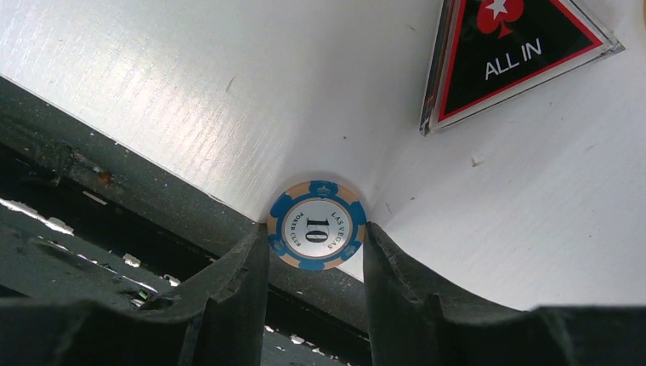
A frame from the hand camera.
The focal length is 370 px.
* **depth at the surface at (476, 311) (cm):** 6.6
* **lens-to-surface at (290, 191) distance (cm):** 14.1
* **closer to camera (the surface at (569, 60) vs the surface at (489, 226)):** surface at (569, 60)
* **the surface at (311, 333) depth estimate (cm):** 17.6
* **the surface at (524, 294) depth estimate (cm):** 17.3
